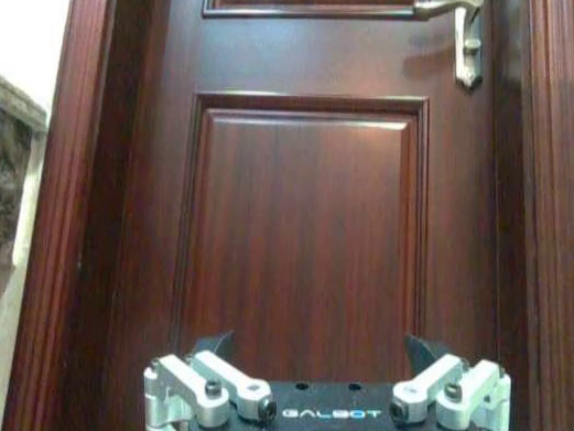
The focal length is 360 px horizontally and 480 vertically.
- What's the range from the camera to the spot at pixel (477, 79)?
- 61.2 cm
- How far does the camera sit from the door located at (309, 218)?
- 62.7 cm
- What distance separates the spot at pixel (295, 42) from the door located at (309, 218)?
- 26.3 cm
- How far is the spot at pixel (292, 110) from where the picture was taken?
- 66.6 cm
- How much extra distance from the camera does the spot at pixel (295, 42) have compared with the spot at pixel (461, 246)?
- 11.3 cm
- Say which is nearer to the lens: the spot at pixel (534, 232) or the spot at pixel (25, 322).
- The spot at pixel (534, 232)
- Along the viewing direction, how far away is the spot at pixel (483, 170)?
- 58.7 cm
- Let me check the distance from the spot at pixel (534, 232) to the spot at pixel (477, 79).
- 24.4 cm
